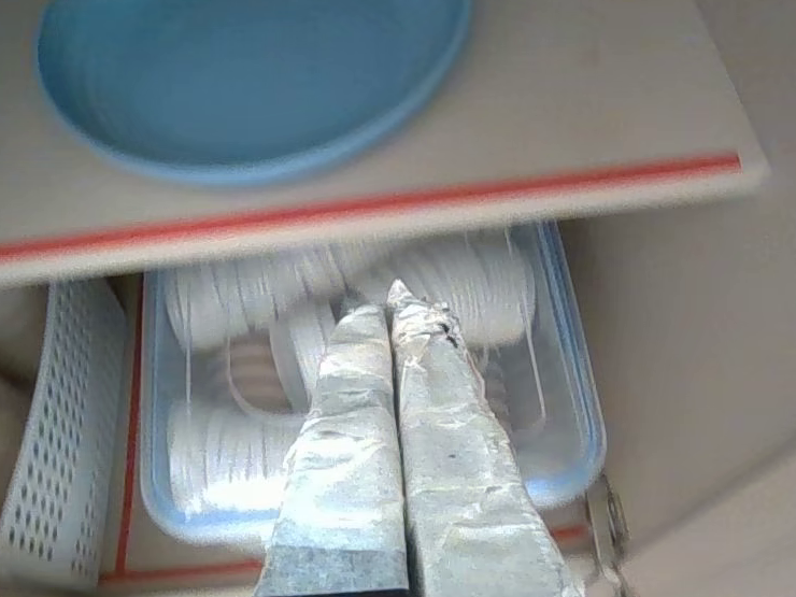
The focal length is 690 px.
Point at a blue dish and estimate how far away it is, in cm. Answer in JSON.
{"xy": [231, 73], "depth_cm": 33.5}
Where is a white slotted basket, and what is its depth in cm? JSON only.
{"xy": [45, 546], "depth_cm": 54.4}
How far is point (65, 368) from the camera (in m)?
0.581
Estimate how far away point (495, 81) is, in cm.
30.9
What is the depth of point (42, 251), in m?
0.300
